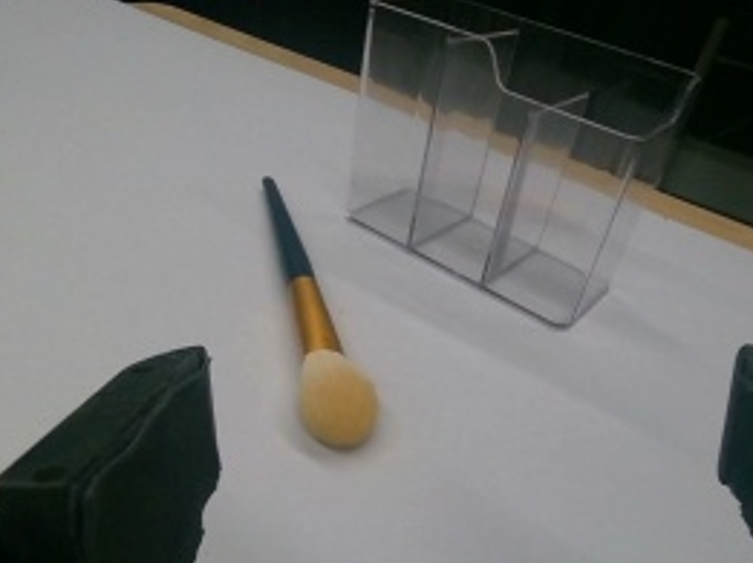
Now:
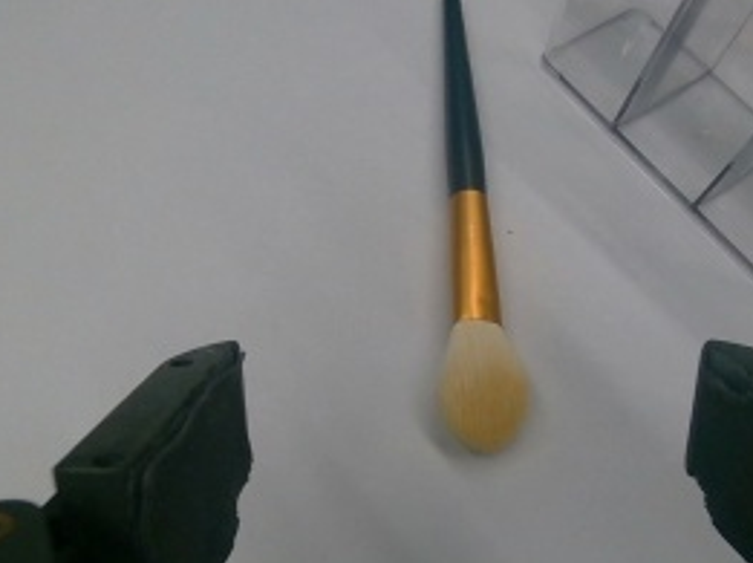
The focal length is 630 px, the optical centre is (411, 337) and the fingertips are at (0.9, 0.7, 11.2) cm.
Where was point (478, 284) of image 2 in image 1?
[320, 329]
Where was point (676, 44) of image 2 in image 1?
[431, 199]
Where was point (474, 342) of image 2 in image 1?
[325, 363]
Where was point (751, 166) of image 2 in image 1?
[511, 260]
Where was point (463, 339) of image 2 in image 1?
[315, 361]
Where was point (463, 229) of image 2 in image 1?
[301, 298]
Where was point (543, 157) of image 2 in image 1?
[359, 268]
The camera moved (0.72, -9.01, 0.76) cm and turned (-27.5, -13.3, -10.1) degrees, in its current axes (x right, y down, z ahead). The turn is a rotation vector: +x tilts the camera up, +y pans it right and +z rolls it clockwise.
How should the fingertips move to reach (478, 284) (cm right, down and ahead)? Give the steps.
Same point in image 1: (320, 329)
Lens distortion: small
With the camera's turn undone = (320, 329) rotated by (27.5, 13.3, 10.1) degrees = (500, -5)
Parallax in y = -5 - 284 = -289 px
Pixels from centre = -5 - 337 = -342 px
Depth = (focal length * move down - pixels from centre * move ahead) / parallax = (630 * (-9.01) - (-342) * 0.76) / (-289) = (-5676.3 - (-259.92)) / (-289) = -5416.38 / (-289) = 18.7 cm
Right of the camera = (x - centre x) * depth / focal length = (478 - 411) * 18.7 / 630 = 2.0 cm
Down from the camera = (y - centre y) * depth / focal length = (284 - 337) * 18.7 / 630 = -1.6 cm
From the fingertips = (right, down, depth) - fingertips = (2.0, -1.6, 18.7) - (0.9, 0.7, 11.2) = (1.1, -2.3, 7.5) cm
If I closed now, would that point be between the fingertips? no
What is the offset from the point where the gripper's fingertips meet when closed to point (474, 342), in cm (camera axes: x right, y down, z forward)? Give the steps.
Same point in image 1: (325, 363)
Lens distortion: small
With the camera's turn undone = (325, 363) rotated by (27.5, 13.3, 10.1) degrees = (499, 38)
Parallax in y = 38 - 342 = -304 px
Pixels from centre = 38 - 337 = -299 px
Depth = (focal length * move down - pixels from centre * move ahead) / parallax = (630 * (-9.01) - (-299) * 0.76) / (-304) = (-5676.3 - (-227.24)) / (-304) = -5449.06 / (-304) = 17.9 cm
Right of the camera = (x - centre x) * depth / focal length = (474 - 411) * 17.9 / 630 = 1.8 cm
Down from the camera = (y - centre y) * depth / focal length = (342 - 337) * 17.9 / 630 = 0.1 cm
From the fingertips = (right, down, depth) - fingertips = (1.8, 0.1, 17.9) - (0.9, 0.7, 11.2) = (0.9, -0.6, 6.7) cm
If I closed now, would that point be between the fingertips? no
